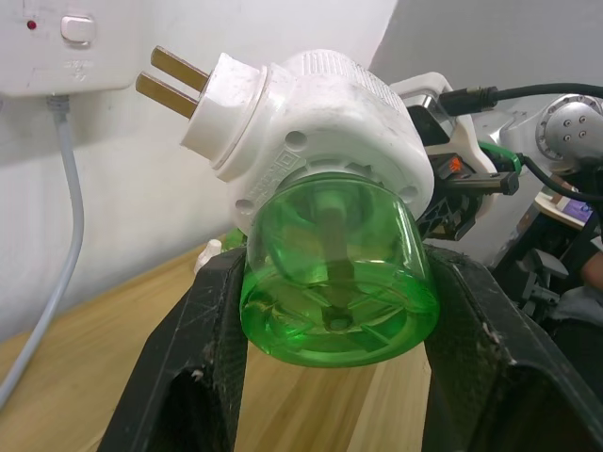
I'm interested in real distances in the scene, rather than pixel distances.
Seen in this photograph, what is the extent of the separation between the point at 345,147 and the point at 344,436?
0.24 m

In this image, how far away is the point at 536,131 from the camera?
296 mm

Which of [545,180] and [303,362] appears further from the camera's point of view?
[545,180]

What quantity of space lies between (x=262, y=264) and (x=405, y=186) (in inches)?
1.80

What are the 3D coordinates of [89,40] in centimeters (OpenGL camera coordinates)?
(-11.6, 10.3, -20.5)

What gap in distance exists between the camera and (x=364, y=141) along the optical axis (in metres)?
0.09

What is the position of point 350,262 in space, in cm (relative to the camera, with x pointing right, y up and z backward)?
(0.9, -0.7, -7.2)

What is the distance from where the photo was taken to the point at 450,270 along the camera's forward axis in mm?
75

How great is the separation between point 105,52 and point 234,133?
0.592 ft

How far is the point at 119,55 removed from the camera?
0.747 feet

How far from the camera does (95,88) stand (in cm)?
22.6

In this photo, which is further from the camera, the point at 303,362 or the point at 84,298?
the point at 84,298

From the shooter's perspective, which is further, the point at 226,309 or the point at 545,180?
the point at 545,180

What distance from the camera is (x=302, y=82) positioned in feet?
0.31

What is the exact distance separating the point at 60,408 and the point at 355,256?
0.744 feet

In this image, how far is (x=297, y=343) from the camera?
0.275 ft

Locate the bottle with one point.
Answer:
[334,273]

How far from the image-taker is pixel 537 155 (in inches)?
11.90
